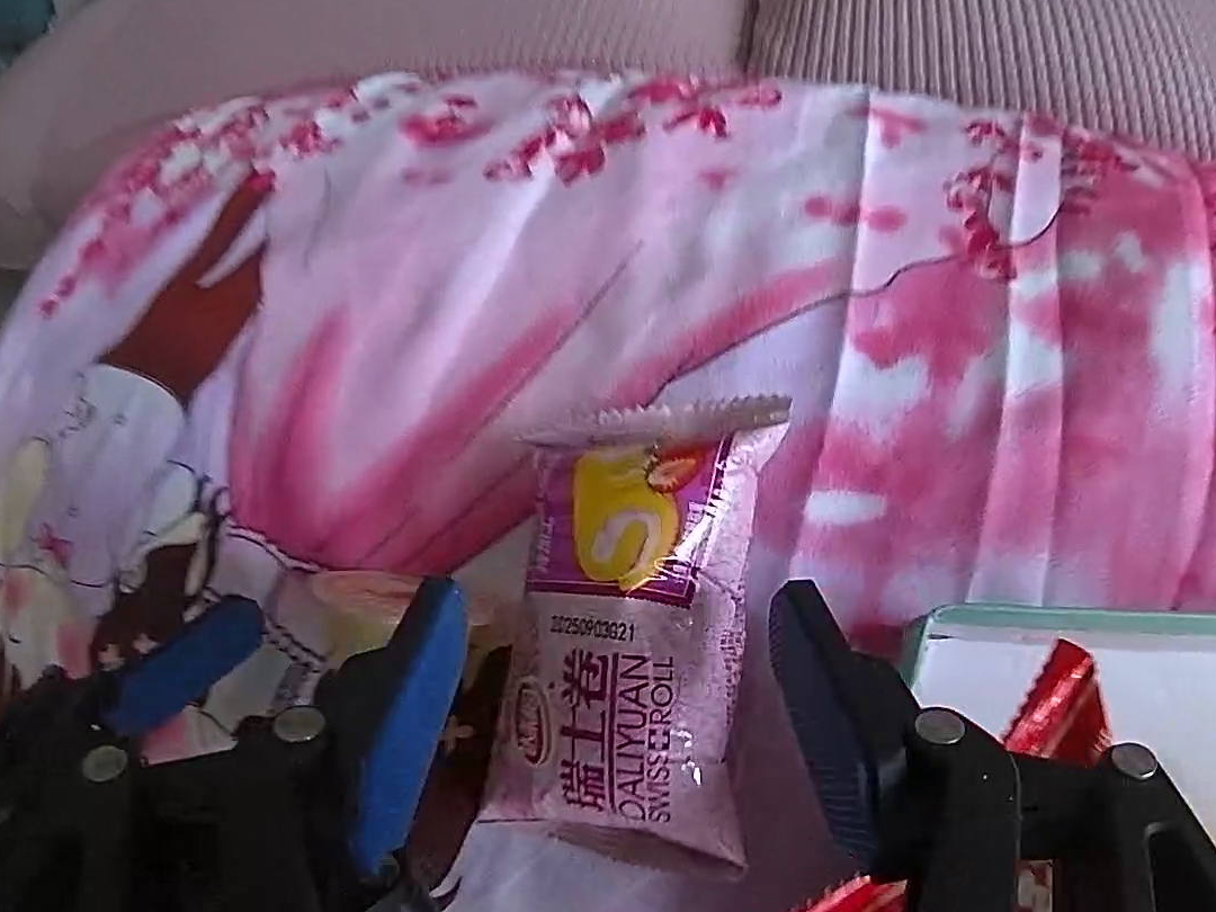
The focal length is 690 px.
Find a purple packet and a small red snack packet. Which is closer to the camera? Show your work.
Purple packet: pixel (627, 659), depth ≈ 12.5 cm
Small red snack packet: pixel (1064, 725), depth ≈ 8.9 cm
Depths: 8.9 < 12.5
Closer: small red snack packet
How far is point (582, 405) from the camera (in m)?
0.19
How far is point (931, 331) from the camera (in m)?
0.17
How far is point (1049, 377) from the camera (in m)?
0.16
